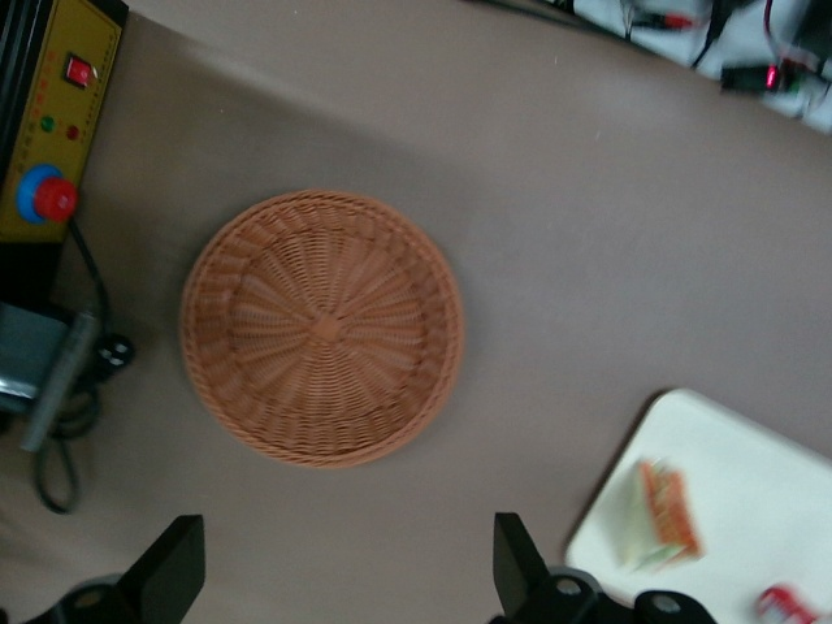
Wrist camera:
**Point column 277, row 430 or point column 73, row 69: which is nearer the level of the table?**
point column 277, row 430

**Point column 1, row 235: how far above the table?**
10.1 cm

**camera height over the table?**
57.5 cm

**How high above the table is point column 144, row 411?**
0.0 cm

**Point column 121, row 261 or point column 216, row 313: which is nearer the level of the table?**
point column 121, row 261

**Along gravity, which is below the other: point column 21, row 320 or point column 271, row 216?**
point column 271, row 216

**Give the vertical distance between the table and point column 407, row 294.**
1.5 cm

